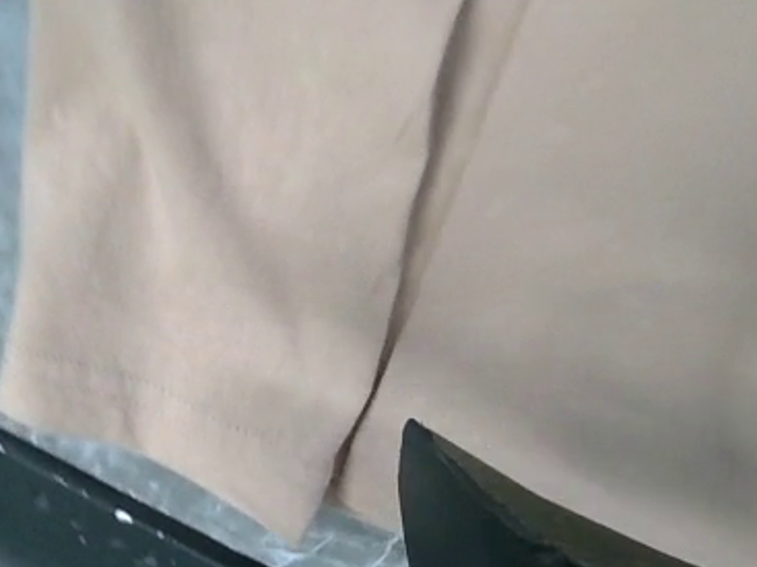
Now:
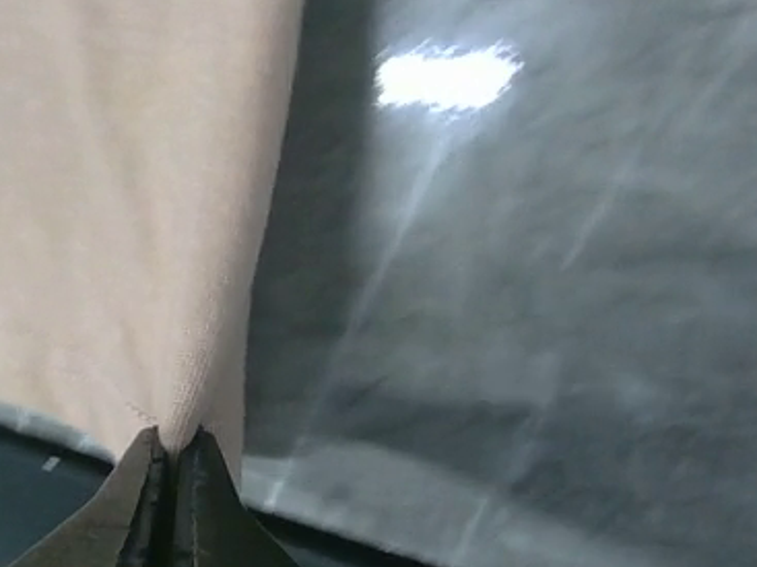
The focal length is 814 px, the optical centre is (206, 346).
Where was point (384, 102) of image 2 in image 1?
out of view
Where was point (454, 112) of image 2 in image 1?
out of view
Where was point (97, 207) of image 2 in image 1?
[592, 495]
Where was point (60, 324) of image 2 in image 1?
hidden
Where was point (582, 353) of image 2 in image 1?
out of view
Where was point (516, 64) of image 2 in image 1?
out of view
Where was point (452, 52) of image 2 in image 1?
out of view
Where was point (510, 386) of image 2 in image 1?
out of view
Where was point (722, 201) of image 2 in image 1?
out of view
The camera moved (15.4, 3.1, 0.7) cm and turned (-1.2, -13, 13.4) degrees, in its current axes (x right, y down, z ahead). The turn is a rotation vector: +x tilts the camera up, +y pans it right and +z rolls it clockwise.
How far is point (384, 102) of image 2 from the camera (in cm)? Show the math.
In image 1: out of view, so can't triangulate
Depth ≈ 12.0 cm
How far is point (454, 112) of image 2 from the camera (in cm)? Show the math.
In image 1: out of view, so can't triangulate
Depth ≈ 11.5 cm
